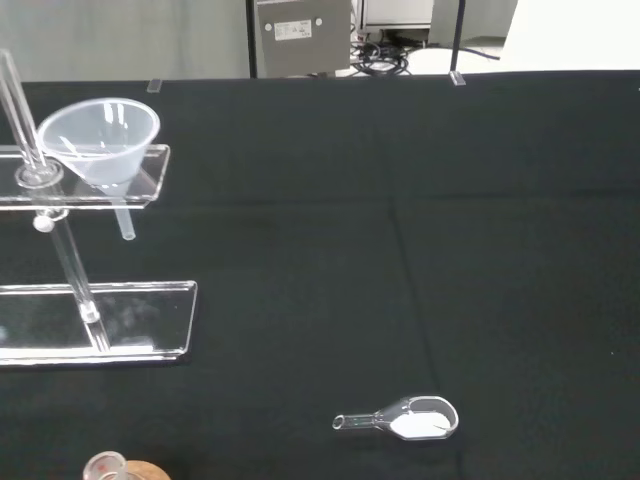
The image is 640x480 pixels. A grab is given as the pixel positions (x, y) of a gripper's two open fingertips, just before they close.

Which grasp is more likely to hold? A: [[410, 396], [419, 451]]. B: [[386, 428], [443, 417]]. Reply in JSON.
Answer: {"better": "A", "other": "too_narrow"}

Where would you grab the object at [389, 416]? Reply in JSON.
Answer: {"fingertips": [[400, 386], [431, 464]]}

